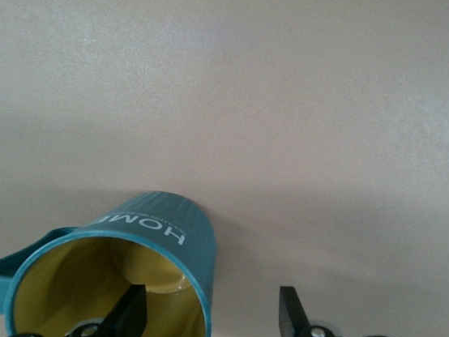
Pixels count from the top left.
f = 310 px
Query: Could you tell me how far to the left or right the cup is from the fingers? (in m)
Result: Estimate: 0.079 m left.
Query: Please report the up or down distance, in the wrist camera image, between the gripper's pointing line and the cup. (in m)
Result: The cup is 0.009 m up.
